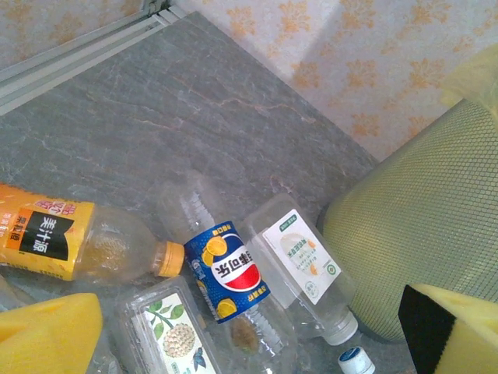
<question>To guard the blue-labelled bottle @ [229, 273] against a sideways collision with the orange-labelled bottle @ [47, 238], on which side of the blue-labelled bottle @ [229, 273] should a bumper go, right or left?</question>
<answer>Left</answer>
<question>If the blue-labelled bottle @ [229, 273] slid into the orange-labelled bottle @ [47, 238], which way would the orange-labelled bottle @ [47, 238] get knocked from the camera's view, right or left?</question>
<answer>Left</answer>
